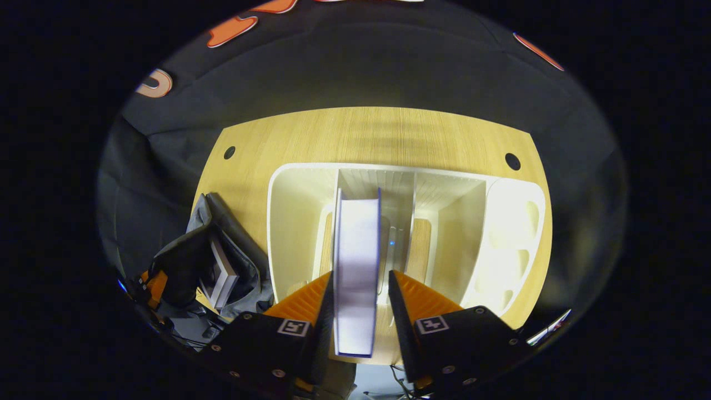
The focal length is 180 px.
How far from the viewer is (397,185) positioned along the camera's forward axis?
21.3 centimetres

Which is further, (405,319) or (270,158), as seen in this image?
(270,158)

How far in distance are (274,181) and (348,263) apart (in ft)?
0.485

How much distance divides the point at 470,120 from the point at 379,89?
10.71 inches

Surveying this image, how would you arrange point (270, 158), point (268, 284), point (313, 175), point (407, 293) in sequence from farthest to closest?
1. point (270, 158)
2. point (268, 284)
3. point (313, 175)
4. point (407, 293)

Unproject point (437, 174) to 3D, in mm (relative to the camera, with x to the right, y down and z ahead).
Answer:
(84, -36, 171)

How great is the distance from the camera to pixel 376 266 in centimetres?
11.8

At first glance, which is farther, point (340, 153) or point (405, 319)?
point (340, 153)

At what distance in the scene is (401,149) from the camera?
0.381 metres

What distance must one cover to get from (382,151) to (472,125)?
0.285 meters

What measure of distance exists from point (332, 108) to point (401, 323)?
1.791 ft

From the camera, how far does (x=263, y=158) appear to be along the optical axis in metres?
0.441

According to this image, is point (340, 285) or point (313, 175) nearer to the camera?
point (340, 285)

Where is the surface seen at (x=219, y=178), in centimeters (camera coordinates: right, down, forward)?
(-46.7, -10.3, 46.3)

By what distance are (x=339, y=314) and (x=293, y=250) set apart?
0.178 metres

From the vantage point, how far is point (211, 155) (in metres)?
0.509

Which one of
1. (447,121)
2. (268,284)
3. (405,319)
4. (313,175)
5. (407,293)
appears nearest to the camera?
(405,319)

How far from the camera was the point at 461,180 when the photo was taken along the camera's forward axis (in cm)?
17.5

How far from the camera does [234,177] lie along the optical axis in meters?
0.447

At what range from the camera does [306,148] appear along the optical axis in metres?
0.422

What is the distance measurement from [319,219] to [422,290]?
10.87 inches

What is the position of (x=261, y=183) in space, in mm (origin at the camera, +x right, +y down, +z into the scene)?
(-252, -66, 420)

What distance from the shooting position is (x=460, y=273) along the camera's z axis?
0.635ft
